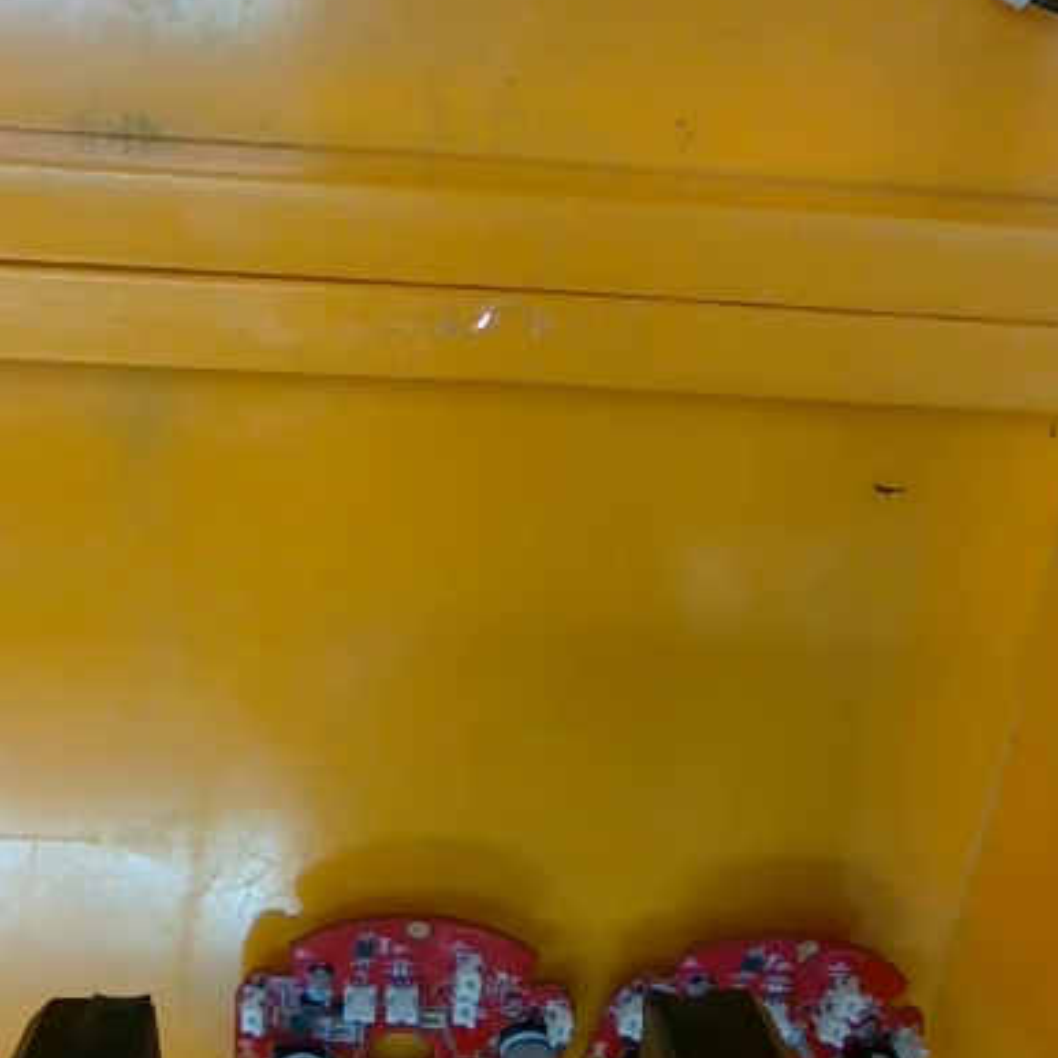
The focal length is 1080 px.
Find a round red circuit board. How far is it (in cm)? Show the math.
Position in the image: (449, 999)
Opposite edges: (236, 1025), (572, 1025)
Size in pixels = 572 - 236 = 336 px
True size ~ 9.0 cm
Depth = focal length * true size / size in pixels = 1080 * 9.0 / 336 = 28.9 cm
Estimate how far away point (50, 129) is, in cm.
22.3
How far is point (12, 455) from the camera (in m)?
0.24
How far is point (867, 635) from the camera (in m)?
0.27
